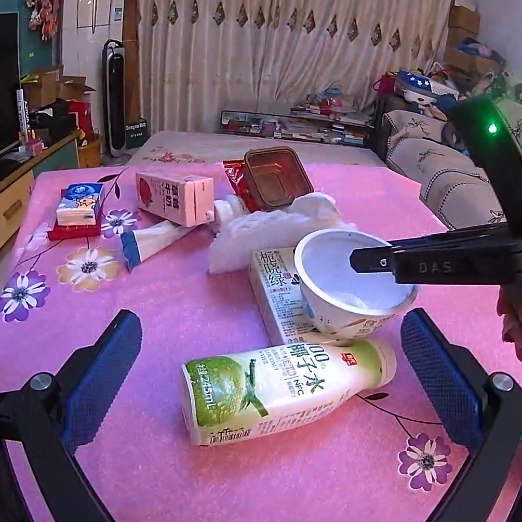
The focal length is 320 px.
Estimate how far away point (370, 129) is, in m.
2.542
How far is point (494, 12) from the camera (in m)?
1.785
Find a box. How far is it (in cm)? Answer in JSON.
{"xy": [274, 281], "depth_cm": 29.1}
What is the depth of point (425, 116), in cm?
206.2
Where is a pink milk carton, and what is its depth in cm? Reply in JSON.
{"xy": [182, 199], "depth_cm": 34.8}
